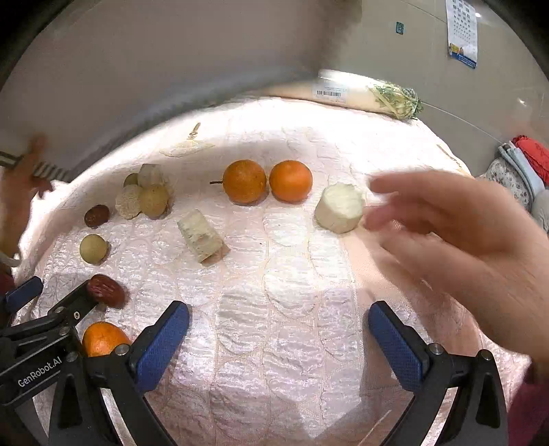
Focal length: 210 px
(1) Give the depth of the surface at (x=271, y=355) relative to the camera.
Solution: 3.8 inches
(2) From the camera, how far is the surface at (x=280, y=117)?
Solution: 10.7 inches
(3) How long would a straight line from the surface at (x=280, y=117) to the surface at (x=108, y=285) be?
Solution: 11.6 inches
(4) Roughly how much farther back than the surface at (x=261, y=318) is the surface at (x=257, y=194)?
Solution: 1.8 inches
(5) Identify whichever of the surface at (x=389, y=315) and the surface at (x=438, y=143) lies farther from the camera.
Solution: The surface at (x=438, y=143)
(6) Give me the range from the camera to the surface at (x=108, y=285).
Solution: 4.1 inches
